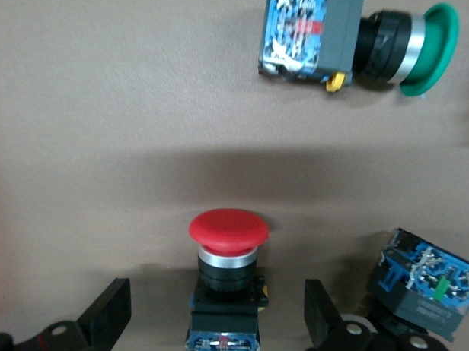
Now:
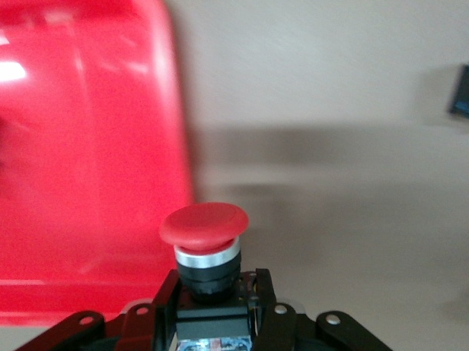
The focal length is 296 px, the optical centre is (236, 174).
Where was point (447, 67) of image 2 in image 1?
[242, 17]
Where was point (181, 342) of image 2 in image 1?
moved
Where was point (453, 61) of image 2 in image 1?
[248, 9]
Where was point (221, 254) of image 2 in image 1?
moved
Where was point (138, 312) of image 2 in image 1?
on the gripper
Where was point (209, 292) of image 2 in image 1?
moved
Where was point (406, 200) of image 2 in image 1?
[222, 202]
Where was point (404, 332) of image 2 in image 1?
out of view
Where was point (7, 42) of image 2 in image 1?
out of view
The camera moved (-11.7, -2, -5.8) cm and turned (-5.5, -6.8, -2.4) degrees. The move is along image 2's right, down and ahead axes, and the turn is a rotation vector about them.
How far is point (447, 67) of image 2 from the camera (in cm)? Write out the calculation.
In image 1: (242, 17)
Lens distortion: small
Corrected for the turn = (242, 17) rotated by (5.5, 6.8, 2.4) degrees = (287, -22)
Parallax in x = 287 − 447 = -160 px
Pixels from centre = 287 − 236 = 51 px
Depth = (focal length × move right − pixels from centre × move ahead) / parallax = (296 × (-11.7) − 51 × (-5.8)) / (-160) = (-3463.2 − (-295.8)) / (-160) = -3167.4 / (-160) = 19.8 cm
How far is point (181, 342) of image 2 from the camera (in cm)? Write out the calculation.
In image 1: it moved, so can't triangulate
Estimated depth ≈ 12.7 cm
